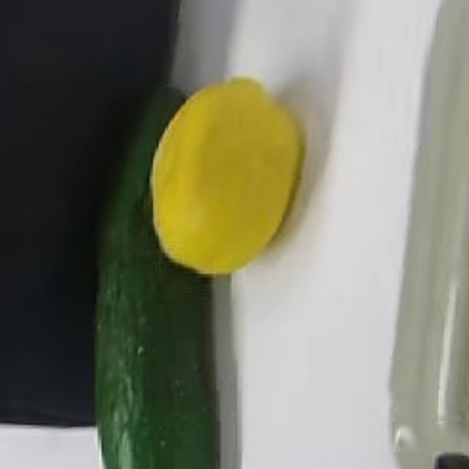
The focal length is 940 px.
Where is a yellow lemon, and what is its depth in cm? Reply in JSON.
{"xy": [226, 173], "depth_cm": 32.9}
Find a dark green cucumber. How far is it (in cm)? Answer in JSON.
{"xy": [157, 427], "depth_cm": 36.3}
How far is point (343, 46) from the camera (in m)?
0.342
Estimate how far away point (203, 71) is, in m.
0.404
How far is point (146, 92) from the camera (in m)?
0.404
